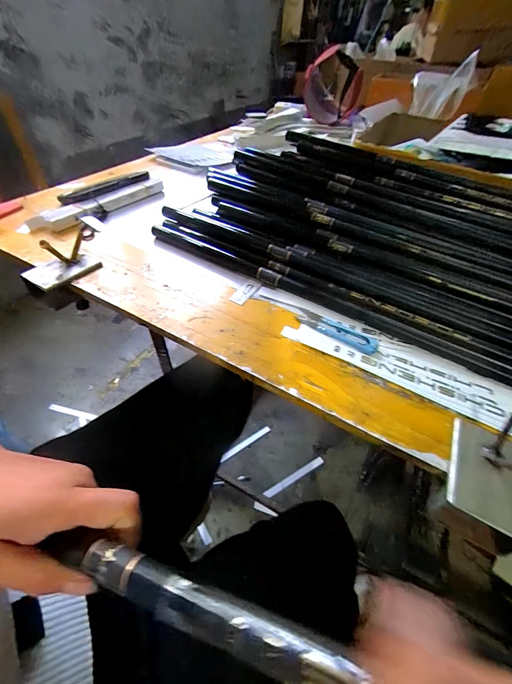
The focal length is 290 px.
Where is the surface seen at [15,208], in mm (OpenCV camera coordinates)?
(-421, -233, 507)

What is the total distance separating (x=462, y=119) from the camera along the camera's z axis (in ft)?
2.244

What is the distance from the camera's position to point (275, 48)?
1958mm

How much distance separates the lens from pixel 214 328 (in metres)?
0.340

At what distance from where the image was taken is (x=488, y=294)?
36.3 centimetres

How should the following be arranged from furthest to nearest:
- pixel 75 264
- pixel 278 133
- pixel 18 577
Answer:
pixel 278 133
pixel 75 264
pixel 18 577

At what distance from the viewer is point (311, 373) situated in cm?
30.4

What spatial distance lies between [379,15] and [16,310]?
2.716 meters

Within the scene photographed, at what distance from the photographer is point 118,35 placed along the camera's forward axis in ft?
4.449

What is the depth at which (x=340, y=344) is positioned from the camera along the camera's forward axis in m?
0.327

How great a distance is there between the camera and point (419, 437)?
0.262 meters

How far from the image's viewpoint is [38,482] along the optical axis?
172mm

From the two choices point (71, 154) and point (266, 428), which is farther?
point (71, 154)

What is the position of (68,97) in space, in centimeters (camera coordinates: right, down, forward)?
(-86.5, -112.5, 133.6)

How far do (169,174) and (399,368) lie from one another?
26.05 inches

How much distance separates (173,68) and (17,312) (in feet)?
5.537

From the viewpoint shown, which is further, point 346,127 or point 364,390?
point 346,127

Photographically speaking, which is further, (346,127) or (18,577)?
(346,127)

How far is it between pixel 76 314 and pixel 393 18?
2.638m

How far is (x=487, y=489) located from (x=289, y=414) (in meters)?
0.803

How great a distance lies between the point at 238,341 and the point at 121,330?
1088mm

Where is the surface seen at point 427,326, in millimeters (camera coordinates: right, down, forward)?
(201, -18, 339)

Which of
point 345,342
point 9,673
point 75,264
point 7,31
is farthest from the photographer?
point 7,31
